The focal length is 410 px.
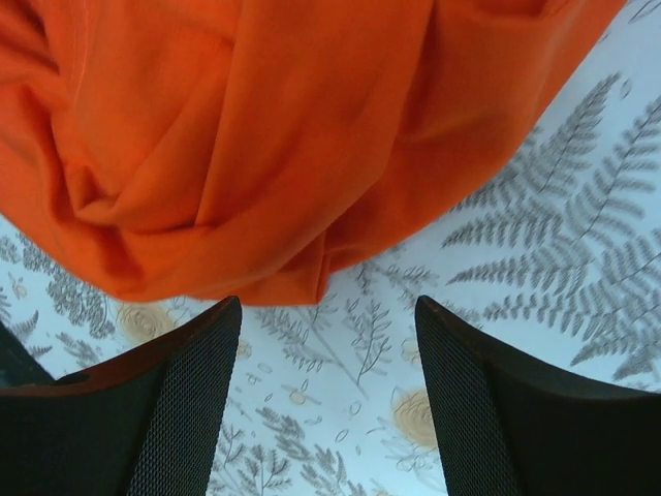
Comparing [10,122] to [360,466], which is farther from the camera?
[360,466]

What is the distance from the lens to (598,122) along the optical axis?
0.460ft

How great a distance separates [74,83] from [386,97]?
108 millimetres

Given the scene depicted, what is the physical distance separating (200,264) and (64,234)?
2.43 inches

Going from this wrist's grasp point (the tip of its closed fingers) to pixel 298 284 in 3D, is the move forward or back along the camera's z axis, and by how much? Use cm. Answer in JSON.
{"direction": "forward", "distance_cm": 3.1}

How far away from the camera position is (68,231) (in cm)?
16.5

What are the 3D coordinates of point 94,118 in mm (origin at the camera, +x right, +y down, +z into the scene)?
(-82, -46, 139)

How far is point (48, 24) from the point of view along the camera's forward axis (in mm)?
138

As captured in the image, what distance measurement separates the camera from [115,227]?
6.61 inches

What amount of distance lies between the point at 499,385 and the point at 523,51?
8.3cm

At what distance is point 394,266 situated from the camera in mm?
183

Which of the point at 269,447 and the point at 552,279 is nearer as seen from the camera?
the point at 552,279

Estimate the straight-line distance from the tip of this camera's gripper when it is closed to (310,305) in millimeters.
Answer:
55

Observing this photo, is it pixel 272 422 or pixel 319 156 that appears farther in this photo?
pixel 272 422

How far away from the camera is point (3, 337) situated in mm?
279

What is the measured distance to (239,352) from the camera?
0.229 m

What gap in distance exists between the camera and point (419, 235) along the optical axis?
0.174m

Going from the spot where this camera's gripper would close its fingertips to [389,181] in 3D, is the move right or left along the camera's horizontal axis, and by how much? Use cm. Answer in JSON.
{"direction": "right", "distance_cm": 2.4}

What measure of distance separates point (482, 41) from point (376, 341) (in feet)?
0.459

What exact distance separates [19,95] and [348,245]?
0.138 m

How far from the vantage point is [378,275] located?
18.7 cm

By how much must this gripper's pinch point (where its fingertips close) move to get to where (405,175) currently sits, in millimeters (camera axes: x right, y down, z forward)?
(29, -48, 1)

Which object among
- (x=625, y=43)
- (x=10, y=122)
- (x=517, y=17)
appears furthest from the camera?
(x=10, y=122)

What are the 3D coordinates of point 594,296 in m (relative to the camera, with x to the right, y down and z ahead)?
(0.109, 0.018, 0.166)

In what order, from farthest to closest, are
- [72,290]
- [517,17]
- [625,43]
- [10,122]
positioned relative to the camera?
[72,290]
[10,122]
[625,43]
[517,17]

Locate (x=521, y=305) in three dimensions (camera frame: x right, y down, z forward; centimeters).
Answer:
(8.3, 2.3, 17.5)

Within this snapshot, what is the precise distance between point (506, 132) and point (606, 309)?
0.095 metres
